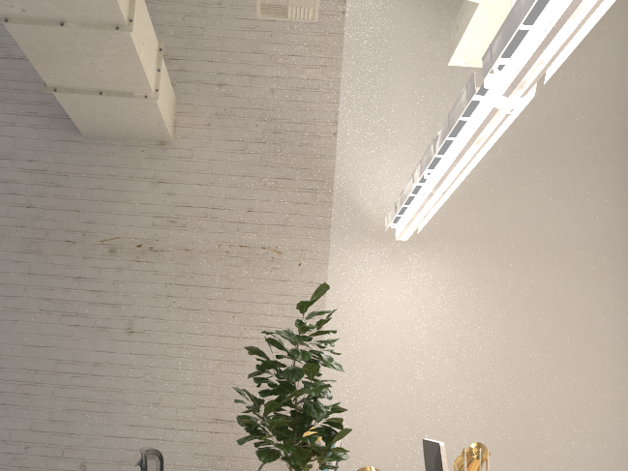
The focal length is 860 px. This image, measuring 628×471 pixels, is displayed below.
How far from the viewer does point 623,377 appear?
5.49 m

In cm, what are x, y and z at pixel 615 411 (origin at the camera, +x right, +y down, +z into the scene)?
(190, 111, 545)

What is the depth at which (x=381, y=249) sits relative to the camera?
18.3ft

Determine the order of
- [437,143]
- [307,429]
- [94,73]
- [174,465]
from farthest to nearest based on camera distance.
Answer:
1. [174,465]
2. [94,73]
3. [437,143]
4. [307,429]

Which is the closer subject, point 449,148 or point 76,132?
point 449,148

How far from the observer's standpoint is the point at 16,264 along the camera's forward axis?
5.45 metres

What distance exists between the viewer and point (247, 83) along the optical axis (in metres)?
5.76

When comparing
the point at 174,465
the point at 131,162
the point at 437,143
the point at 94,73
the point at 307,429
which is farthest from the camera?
the point at 131,162

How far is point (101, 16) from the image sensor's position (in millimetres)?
3857

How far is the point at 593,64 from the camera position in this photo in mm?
5890

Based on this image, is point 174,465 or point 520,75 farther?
point 174,465

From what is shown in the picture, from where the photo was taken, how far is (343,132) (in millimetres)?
5720

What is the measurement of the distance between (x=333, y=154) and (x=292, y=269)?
810 millimetres

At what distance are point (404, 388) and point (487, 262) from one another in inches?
38.4

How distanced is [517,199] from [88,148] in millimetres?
2824

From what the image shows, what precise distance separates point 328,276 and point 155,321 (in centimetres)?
115

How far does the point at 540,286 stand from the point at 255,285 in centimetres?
183

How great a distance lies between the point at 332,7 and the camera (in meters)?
5.89

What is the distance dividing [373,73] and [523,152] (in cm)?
111

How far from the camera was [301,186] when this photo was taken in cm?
564

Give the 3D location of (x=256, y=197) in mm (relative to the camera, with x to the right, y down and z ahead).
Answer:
(-374, -244, 5611)

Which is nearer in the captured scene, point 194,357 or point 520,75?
point 520,75

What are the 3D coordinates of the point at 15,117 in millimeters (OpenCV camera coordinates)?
(-1967, -779, 5639)
